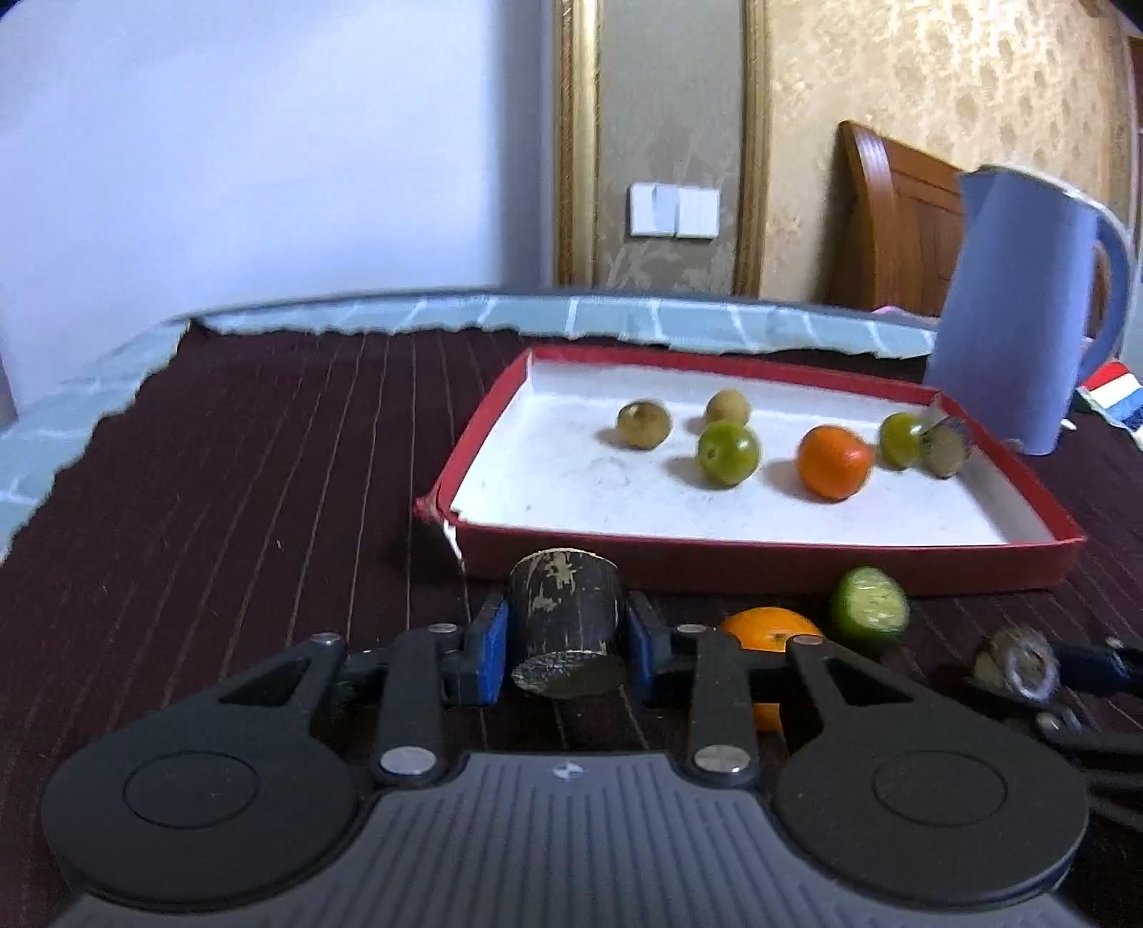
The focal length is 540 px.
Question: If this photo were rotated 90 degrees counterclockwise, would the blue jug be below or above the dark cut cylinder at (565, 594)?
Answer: Above

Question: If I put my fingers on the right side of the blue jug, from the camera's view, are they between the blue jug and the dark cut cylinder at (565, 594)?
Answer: No

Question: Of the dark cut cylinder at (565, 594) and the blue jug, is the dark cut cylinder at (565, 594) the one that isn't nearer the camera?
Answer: No

